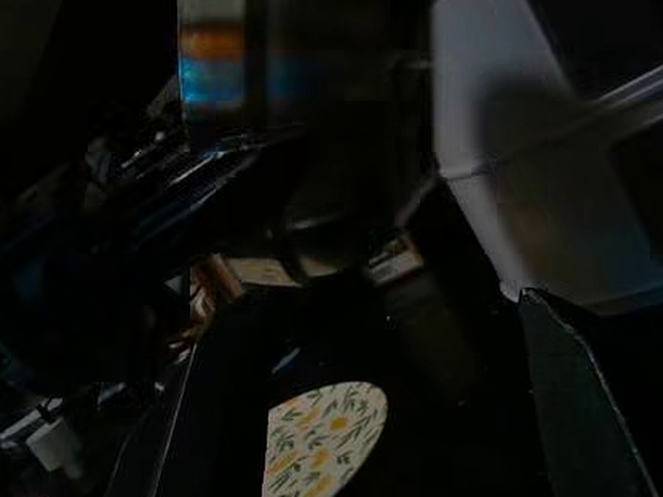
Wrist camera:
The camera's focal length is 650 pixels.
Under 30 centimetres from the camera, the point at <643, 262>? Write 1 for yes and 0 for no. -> 0
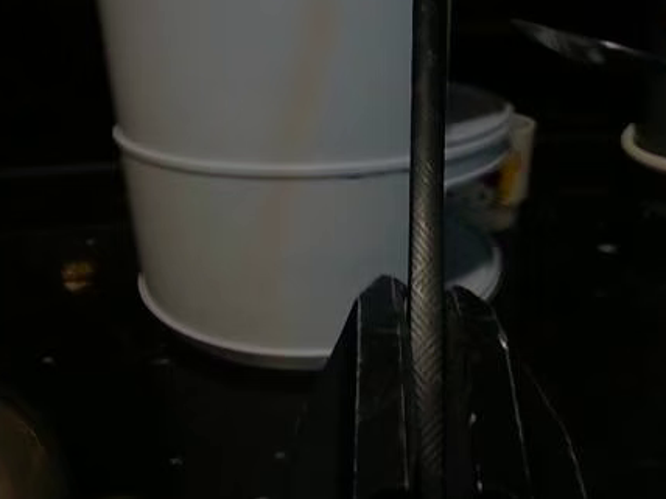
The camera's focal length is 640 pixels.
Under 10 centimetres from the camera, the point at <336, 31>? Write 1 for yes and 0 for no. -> 0
